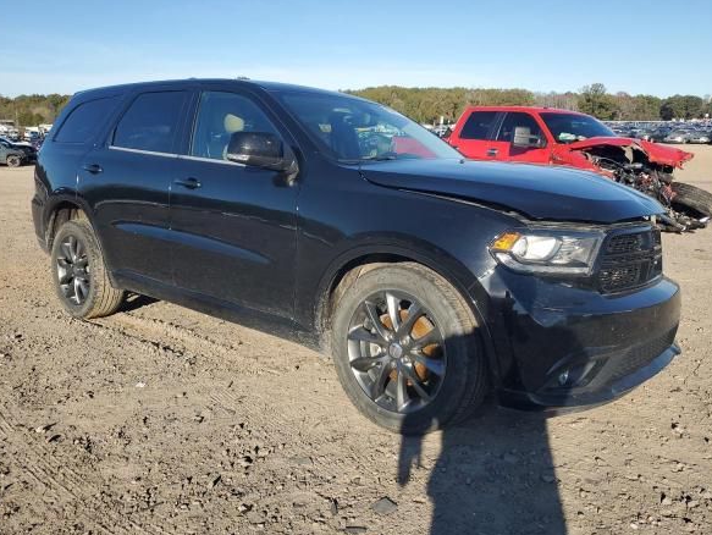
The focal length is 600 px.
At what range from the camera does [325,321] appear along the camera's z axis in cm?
342

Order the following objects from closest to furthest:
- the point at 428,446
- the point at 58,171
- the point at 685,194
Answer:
the point at 428,446, the point at 58,171, the point at 685,194

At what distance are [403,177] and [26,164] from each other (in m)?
33.9

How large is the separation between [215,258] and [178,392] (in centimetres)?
85

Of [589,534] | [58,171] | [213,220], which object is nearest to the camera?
[589,534]

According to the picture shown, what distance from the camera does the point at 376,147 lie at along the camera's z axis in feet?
12.8

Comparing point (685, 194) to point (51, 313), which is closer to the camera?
point (51, 313)

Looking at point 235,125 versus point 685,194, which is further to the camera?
point 685,194

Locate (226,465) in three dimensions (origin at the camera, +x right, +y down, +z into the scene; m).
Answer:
(-0.62, 0.95, 2.88)

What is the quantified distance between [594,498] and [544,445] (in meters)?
0.47

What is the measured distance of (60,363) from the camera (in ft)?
13.4

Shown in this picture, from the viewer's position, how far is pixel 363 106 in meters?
4.39

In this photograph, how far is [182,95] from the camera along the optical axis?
13.8 ft

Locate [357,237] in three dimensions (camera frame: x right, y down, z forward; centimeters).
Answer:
(1, -15, 313)

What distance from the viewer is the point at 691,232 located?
974cm

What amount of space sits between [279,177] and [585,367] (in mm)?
1922

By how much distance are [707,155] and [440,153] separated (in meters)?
35.7

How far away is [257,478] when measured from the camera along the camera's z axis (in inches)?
110

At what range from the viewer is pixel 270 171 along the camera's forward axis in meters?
3.52

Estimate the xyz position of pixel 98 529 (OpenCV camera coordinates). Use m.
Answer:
(-1.02, 1.04, 2.40)

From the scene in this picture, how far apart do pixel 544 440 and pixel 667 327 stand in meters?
0.87

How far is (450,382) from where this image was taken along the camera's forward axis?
2.89m

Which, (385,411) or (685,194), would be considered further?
(685,194)
